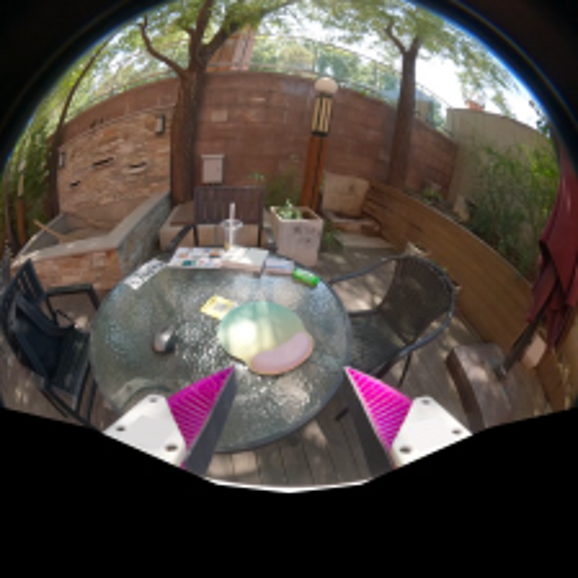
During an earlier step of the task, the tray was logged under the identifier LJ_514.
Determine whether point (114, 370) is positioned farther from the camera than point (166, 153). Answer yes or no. no
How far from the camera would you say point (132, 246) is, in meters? 1.78
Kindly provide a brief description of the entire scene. The photograph shows a walled outdoor patio with chairs arranged around a round glass table that holds several small items. Trees, a lamp post and planters stand in the background. Two gripper fingers with magenta inner surfaces extend into view from the bottom.
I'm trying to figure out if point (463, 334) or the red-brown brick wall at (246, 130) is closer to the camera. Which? point (463, 334)
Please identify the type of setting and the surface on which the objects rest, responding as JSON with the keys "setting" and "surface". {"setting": "outdoor patio", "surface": "round textured glass table"}
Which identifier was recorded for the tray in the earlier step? The identifier recorded for the tray was LJ_514.
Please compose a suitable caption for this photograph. A gripper with magenta fingers faces a glass table on a sunlit patio.
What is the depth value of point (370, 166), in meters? 3.48
